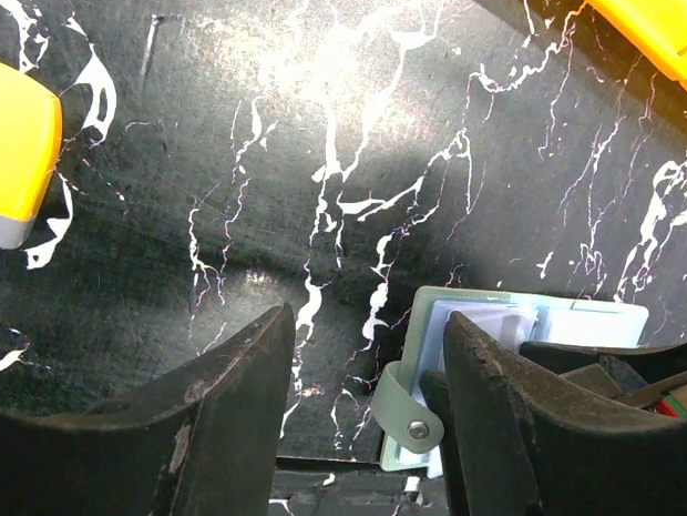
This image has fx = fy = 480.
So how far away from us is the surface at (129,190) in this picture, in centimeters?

The camera is separated from the surface at (129,190) by 18.3 cm.

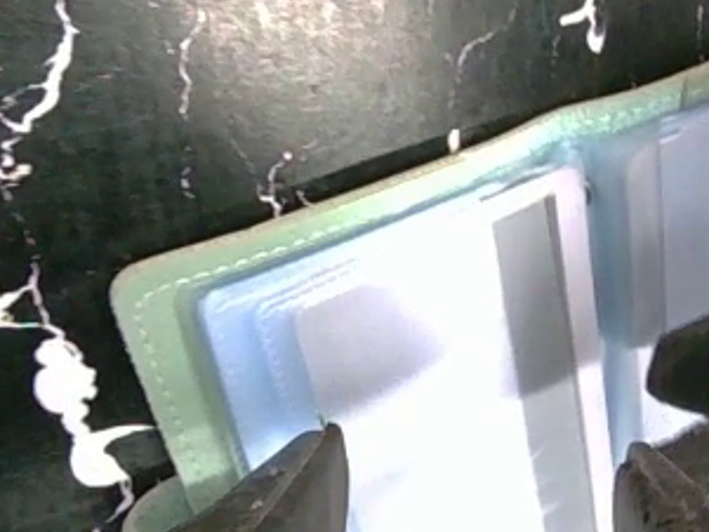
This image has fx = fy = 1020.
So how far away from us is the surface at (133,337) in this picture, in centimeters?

The camera is separated from the surface at (133,337) by 15.7 cm.

